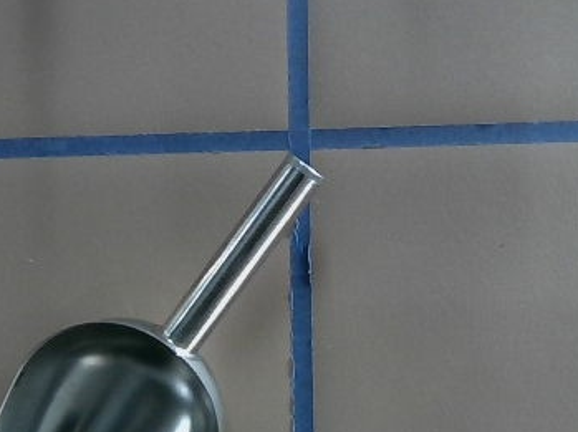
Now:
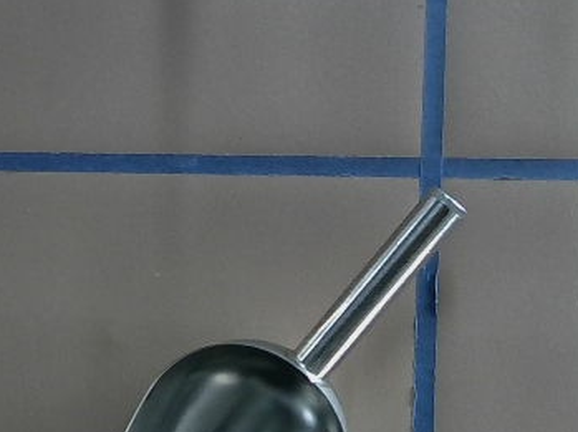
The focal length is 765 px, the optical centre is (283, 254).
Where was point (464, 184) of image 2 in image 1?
[332, 154]
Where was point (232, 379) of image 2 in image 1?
[103, 359]
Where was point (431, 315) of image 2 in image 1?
[306, 285]
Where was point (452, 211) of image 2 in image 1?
[307, 177]
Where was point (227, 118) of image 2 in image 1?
[94, 98]
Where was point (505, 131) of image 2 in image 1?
[370, 100]
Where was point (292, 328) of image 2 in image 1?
[165, 304]
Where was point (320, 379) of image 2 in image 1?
[189, 353]
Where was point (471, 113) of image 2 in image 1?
[335, 84]
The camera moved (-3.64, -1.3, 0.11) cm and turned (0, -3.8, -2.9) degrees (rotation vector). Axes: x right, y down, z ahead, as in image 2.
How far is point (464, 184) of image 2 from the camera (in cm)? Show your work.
Match in image 1: (332, 154)
Lens distortion: small
Without the rotation = (332, 154) rotated by (0, 3.8, 2.9) degrees = (388, 157)
Shift in x = 388 − 464 = -76 px
Pixels from centre = 388 − 283 = 105 px
Depth = (focal length × move right − pixels from centre × move ahead) / shift = (765 × (-3.64) − 105 × 0.11) / (-76) = (-2784.6 − 11.55) / (-76) = -2796.15 / (-76) = 36.8 cm
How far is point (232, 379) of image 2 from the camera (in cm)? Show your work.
Match in image 1: (103, 359)
Lens distortion: small
Without the rotation = (103, 359) rotated by (0, 3.8, 2.9) degrees = (151, 350)
Shift in x = 151 − 232 = -81 px
Pixels from centre = 151 − 283 = -132 px
Depth = (focal length × move right − pixels from centre × move ahead) / shift = (765 × (-3.64) − (-132) × 0.11) / (-81) = (-2784.6 − (-14.52)) / (-81) = -2770.08 / (-81) = 34.2 cm
